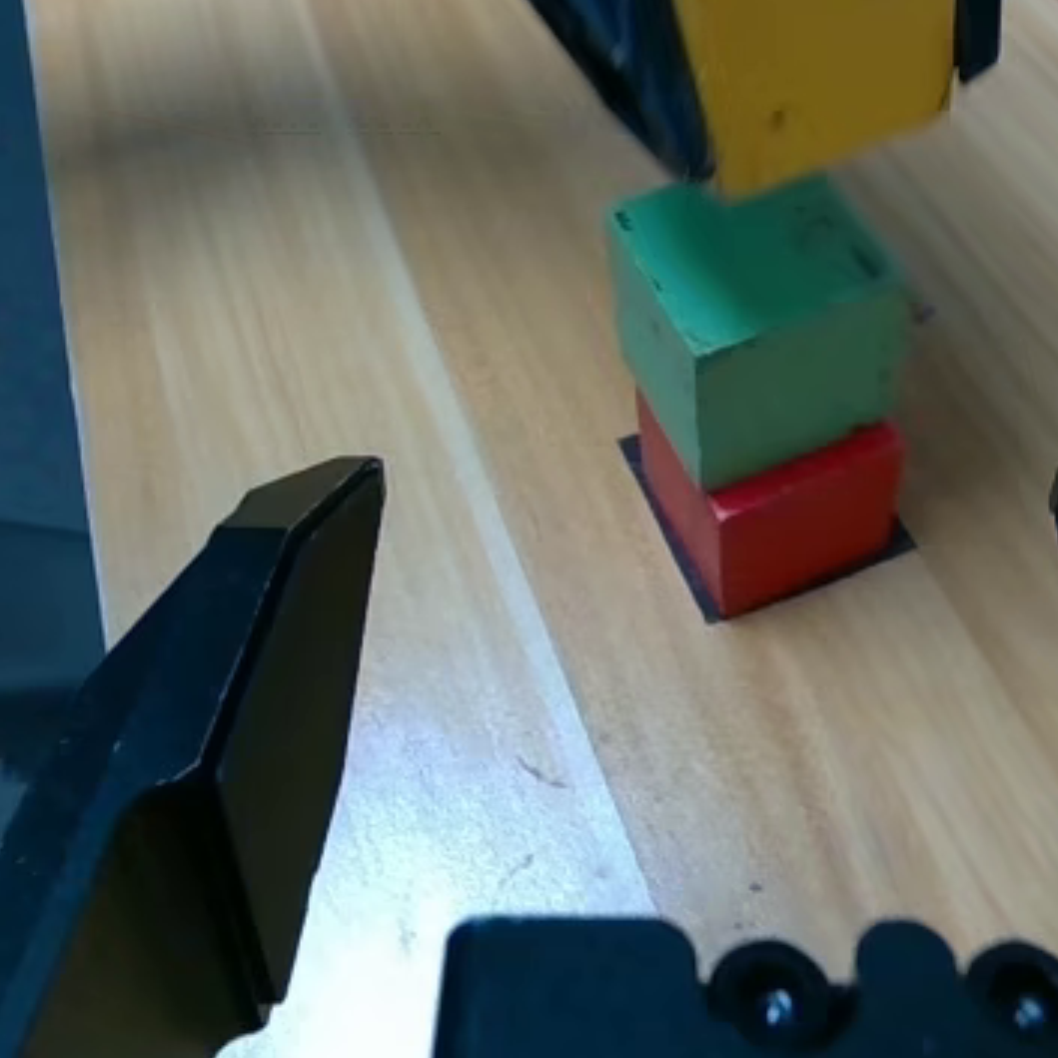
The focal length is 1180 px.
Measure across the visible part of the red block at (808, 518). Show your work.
Real size ~ 5.1 cm
Opposite edges: (653, 502), (894, 527)
Size in pixels = sqrt((894 - 653)**2 + (527 - 502)**2) = 242 px
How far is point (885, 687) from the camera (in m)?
0.236
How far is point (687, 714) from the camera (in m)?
0.237
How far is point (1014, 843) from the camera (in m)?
0.214
